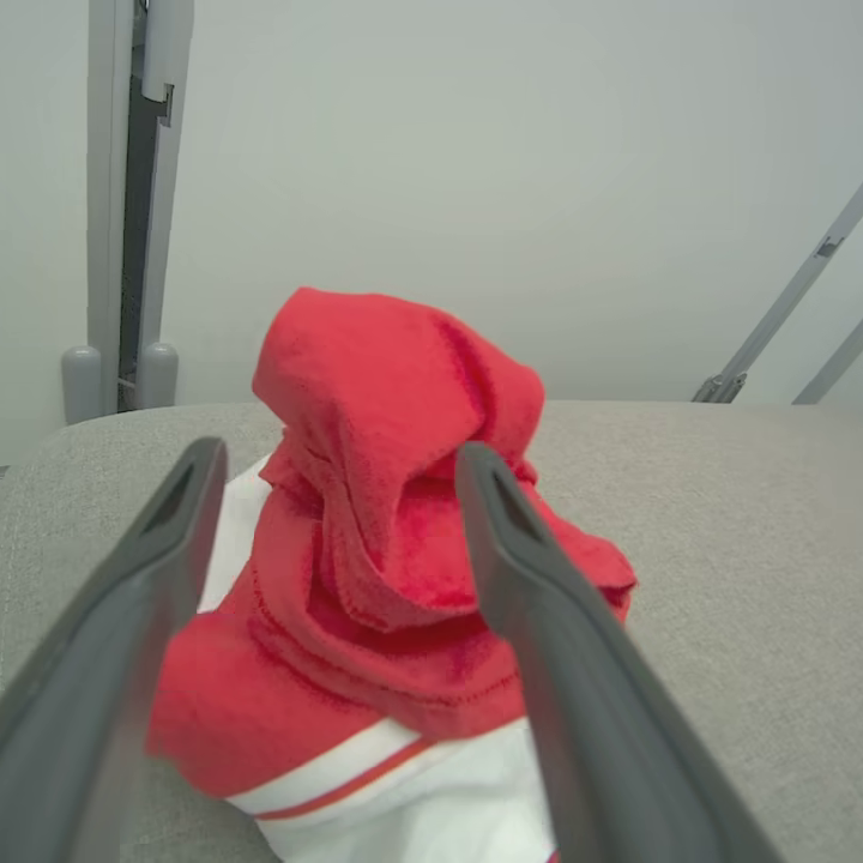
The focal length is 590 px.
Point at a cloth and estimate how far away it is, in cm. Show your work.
Position in the image: (342, 649)
Endpoints: (344, 802), (487, 343)
Size in pixels = √((487 − 344)² + (802 − 343)²) = 481 px
True size ≈ 13.2 cm
Depth = focal length × true size / size in pixels = 590 × 13.2 / 481 = 16.2 cm
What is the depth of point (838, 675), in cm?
32.3
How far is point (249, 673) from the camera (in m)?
0.168
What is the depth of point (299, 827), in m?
0.164
